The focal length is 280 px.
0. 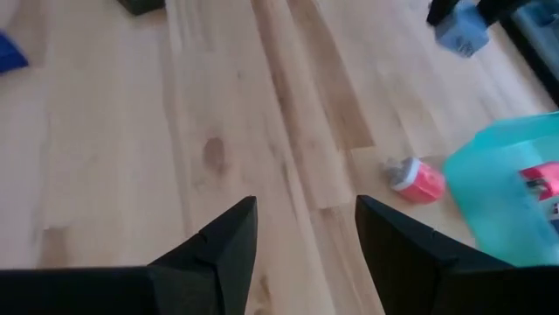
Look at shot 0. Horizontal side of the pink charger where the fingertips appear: left
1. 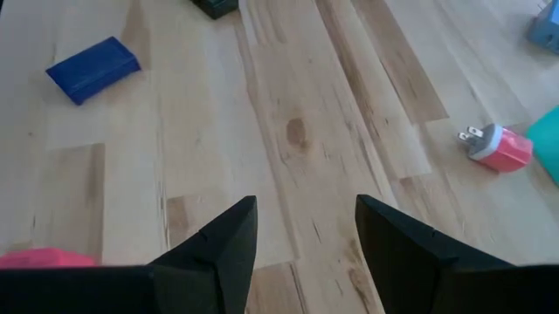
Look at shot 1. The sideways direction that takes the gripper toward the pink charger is left.
